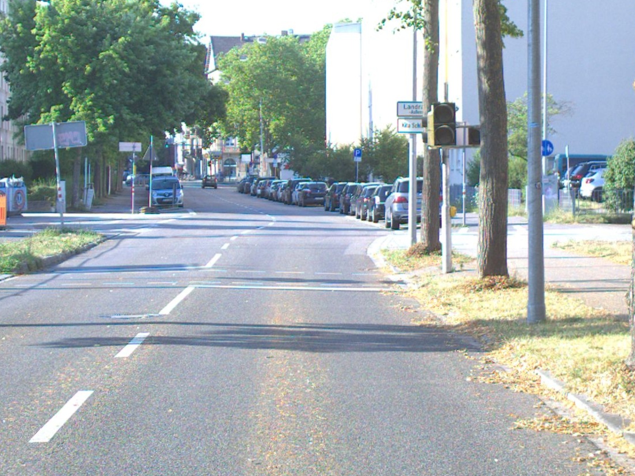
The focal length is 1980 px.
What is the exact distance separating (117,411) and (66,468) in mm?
2614

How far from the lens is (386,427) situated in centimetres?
1288

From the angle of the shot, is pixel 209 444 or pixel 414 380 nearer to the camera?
pixel 209 444

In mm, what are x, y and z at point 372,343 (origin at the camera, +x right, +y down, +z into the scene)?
(548, 1047, 19839)

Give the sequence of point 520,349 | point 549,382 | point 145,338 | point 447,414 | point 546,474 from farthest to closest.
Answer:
point 145,338 → point 520,349 → point 549,382 → point 447,414 → point 546,474

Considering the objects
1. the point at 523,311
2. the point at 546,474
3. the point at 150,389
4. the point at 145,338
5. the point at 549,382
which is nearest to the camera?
the point at 546,474

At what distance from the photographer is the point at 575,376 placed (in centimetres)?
1547

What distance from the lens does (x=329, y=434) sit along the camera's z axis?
12422mm

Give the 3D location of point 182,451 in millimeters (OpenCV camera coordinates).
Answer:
(-778, 1227, 11472)

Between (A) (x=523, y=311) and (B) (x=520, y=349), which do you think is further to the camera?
(A) (x=523, y=311)

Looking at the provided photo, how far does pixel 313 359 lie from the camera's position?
17.8 metres

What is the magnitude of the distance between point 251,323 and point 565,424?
9223mm

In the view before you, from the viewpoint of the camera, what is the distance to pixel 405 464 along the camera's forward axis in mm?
11175

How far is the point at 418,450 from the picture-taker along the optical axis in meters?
11.8

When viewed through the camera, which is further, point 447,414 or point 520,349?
point 520,349

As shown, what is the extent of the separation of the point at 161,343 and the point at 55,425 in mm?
6514

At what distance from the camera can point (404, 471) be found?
10.9 meters

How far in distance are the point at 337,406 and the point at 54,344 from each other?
6037 mm

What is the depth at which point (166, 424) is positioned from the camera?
12.8m

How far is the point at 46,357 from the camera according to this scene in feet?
58.6

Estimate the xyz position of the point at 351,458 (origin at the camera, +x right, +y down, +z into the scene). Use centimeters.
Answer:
(19, 125, 1133)

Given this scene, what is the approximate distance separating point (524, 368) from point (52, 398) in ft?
15.1

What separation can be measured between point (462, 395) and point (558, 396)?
0.71 meters
